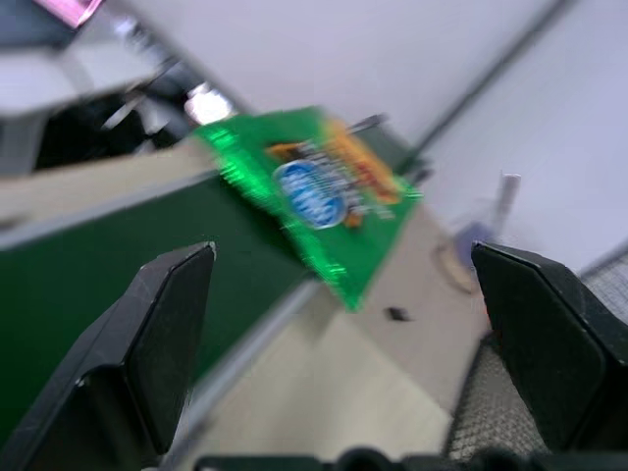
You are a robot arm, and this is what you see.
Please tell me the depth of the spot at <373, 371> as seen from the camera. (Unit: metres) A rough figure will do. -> 0.29 m
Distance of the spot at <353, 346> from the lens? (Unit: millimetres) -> 289 mm
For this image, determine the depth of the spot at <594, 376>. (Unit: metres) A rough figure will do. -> 0.06 m
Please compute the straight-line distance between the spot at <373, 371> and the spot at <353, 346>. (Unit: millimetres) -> 25 mm
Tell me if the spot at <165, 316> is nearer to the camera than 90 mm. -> Yes
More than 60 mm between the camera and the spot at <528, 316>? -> Yes
